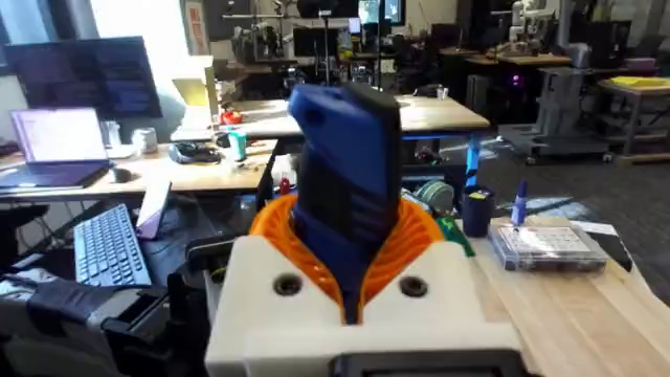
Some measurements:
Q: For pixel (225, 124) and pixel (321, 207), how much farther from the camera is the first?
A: Around 204 cm.
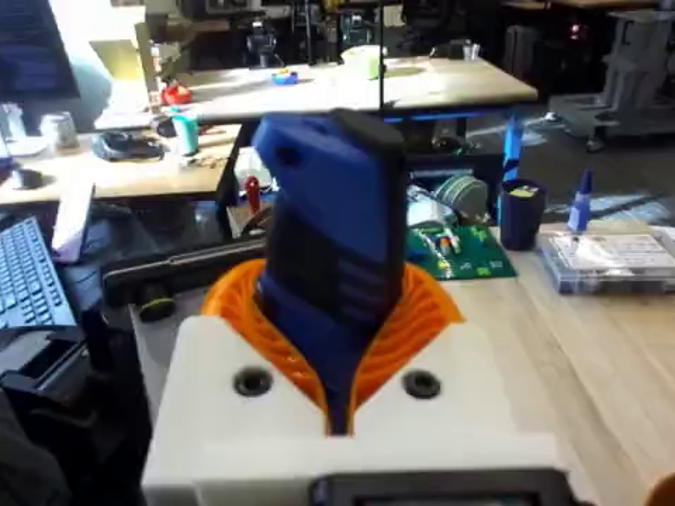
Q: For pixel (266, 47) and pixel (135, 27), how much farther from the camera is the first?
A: Around 66 cm.
